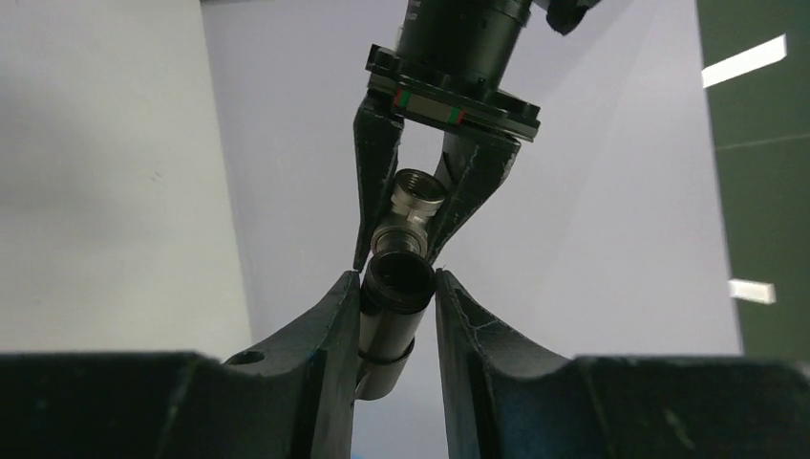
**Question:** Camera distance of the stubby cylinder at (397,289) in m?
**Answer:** About 0.139 m.

